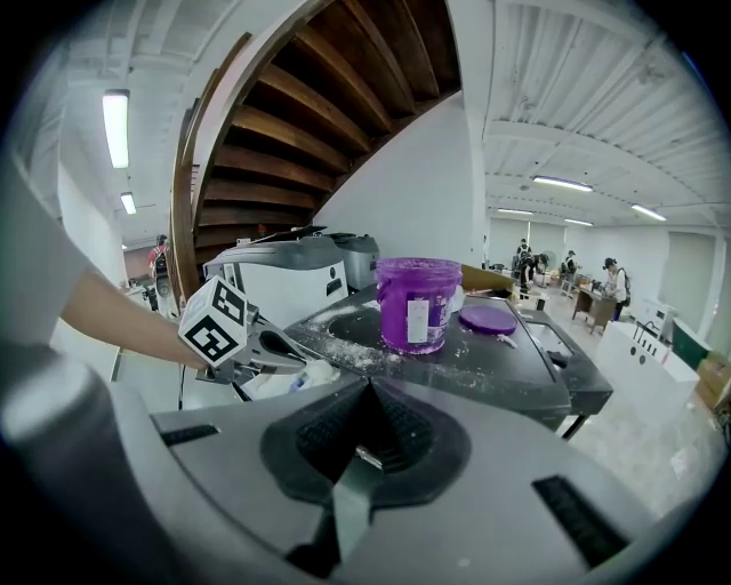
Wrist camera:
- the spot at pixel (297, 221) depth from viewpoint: 6 ft.
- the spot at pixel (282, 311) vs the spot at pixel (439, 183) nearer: The spot at pixel (282, 311).
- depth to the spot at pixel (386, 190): 5 ft.
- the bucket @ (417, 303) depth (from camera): 1 ft.
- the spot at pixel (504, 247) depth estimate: 16 ft.
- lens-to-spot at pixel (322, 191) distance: 5 ft.
